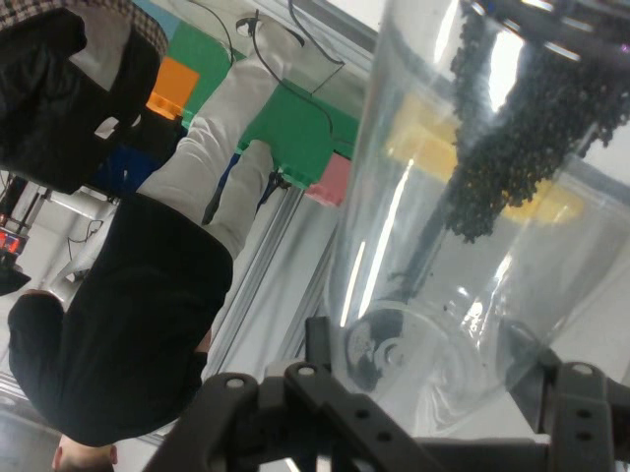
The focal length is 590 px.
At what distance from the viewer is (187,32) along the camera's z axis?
215.5 centimetres

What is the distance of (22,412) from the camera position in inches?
145.22

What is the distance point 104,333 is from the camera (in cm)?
140.0

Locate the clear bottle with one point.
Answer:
[472, 246]

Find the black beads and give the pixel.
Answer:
(512, 128)

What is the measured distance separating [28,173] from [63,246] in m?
2.746

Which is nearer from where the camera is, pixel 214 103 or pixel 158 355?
pixel 158 355

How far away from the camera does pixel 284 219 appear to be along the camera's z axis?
3.722m

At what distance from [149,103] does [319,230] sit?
1137mm

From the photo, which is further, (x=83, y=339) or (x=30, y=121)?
(x=83, y=339)

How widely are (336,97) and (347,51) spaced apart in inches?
66.13

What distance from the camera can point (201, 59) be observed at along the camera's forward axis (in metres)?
2.180

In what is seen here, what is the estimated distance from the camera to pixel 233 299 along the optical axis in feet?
12.405

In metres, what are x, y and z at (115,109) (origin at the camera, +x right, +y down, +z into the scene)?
(-0.448, -0.285, 1.348)

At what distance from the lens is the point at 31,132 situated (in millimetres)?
1192

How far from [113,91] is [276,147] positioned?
111.6 centimetres

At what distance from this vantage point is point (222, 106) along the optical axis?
1812 mm

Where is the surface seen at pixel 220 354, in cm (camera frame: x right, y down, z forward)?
(-56.9, 71.1, 357.2)
